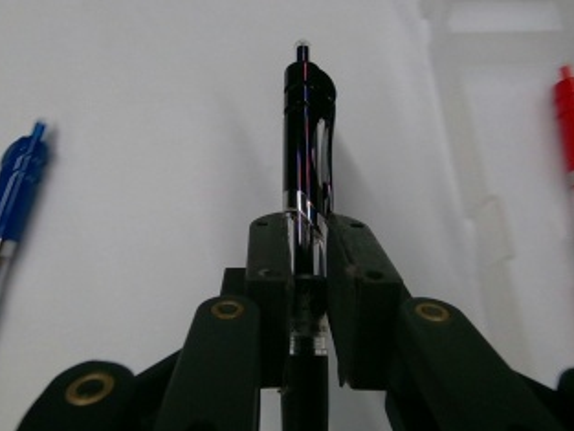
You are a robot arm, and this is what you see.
nearer item, the black pen at (305, 142) vs the spot at pixel (171, 120): The black pen at (305, 142)
the spot at pixel (140, 39) vs the spot at pixel (299, 298) nearer camera: The spot at pixel (299, 298)
depth order the spot at pixel (165, 59) vs the spot at pixel (441, 294) - farther: The spot at pixel (165, 59)
